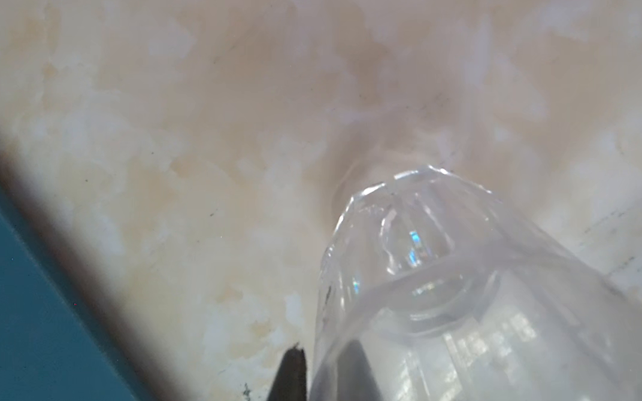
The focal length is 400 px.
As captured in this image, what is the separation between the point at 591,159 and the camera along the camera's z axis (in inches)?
5.49

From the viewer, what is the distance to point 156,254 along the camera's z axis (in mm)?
175

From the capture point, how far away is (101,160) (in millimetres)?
171

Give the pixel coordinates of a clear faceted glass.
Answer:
[424,270]

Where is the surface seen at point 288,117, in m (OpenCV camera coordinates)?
(-0.013, -0.031, 0.154)

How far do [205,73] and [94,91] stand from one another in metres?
0.05

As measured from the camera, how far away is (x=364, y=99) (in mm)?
148

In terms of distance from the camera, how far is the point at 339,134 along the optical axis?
0.499 feet

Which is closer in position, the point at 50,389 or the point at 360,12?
the point at 360,12

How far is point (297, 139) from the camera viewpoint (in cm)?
15.5

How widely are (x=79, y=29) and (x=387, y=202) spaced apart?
0.14 m

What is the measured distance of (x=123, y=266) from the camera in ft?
0.59

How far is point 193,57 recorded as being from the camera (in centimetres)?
15.5

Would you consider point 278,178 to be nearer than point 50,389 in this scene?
Yes

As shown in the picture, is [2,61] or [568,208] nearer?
[568,208]

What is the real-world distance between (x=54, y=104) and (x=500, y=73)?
180 millimetres

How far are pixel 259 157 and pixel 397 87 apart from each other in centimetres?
6.0

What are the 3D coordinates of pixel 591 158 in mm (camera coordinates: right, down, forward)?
(95, -14, 139)
